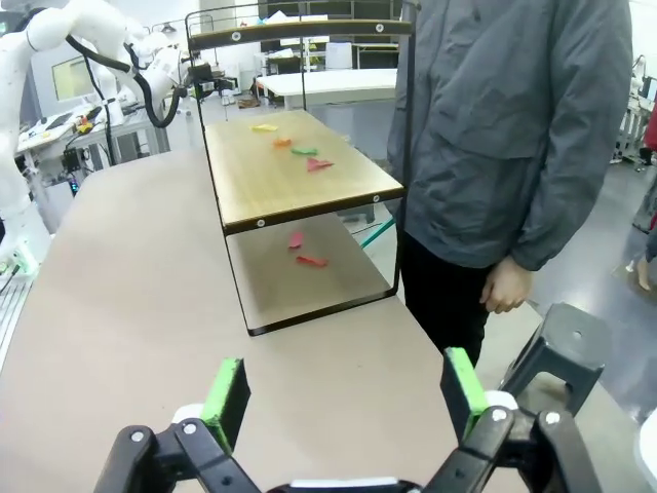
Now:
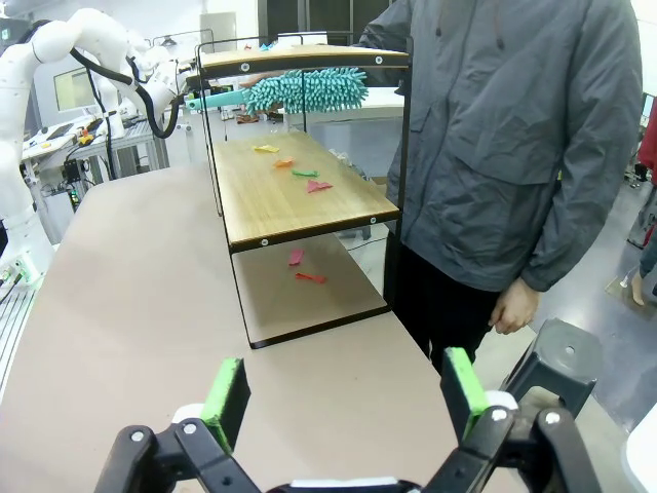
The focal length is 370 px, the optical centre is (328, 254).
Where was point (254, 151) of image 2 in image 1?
[251, 130]
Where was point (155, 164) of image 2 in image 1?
[155, 150]
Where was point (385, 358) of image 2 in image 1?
[390, 345]
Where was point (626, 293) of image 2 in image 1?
[632, 277]
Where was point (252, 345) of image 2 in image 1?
[250, 332]
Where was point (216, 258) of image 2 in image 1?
[215, 243]
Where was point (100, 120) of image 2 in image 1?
[99, 108]
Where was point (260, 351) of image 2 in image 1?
[259, 338]
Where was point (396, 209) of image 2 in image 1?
[400, 186]
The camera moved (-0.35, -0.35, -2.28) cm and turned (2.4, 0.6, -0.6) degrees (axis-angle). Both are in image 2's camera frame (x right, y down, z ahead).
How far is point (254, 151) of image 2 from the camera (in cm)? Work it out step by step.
Same point in image 1: (251, 130)
Lens distortion: too large to triangulate
Depth ≈ 63.7 cm
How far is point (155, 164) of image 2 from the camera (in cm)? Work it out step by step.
Same point in image 1: (155, 150)
Lens distortion: too large to triangulate
Depth ≈ 225.0 cm
